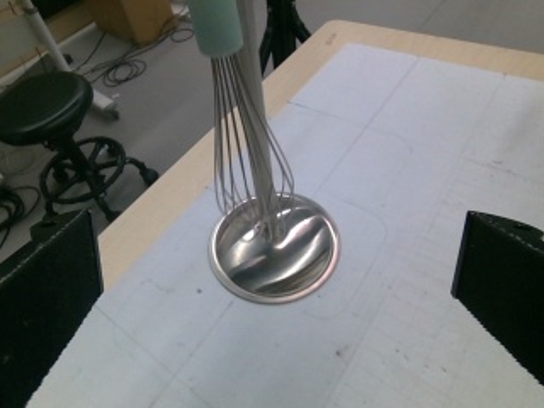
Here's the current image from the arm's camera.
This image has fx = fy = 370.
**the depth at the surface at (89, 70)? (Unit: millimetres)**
Around 1985 mm

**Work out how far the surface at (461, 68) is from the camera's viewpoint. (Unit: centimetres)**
Around 58.7 cm

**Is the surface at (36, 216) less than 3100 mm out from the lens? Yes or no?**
Yes

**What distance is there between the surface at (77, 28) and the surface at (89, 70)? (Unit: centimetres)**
Around 51.4 cm

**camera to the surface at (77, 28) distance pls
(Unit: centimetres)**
Around 225.4 cm

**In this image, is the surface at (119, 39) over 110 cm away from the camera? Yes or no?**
Yes

